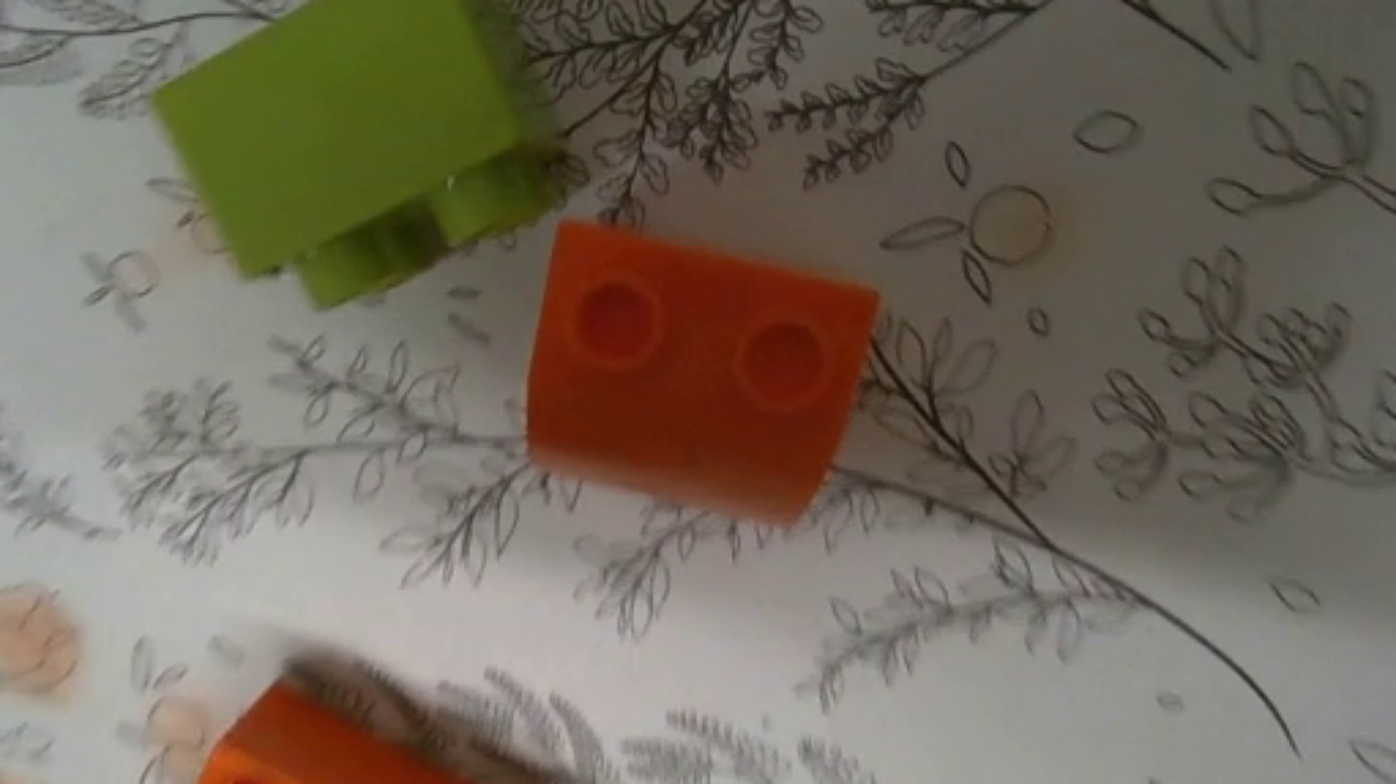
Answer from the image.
Looking at the picture, what's the actual width of the orange lego located at column 703, row 367? -> The orange lego located at column 703, row 367 has a width of 0.031 m.
What's the distance from my viewpoint to the green lego located at column 348, row 121? -> The range from the camera to the green lego located at column 348, row 121 is 0.097 m.
depth of the orange lego located at column 703, row 367 -> Along the camera's viewing axis, the orange lego located at column 703, row 367 is 0.101 m out.
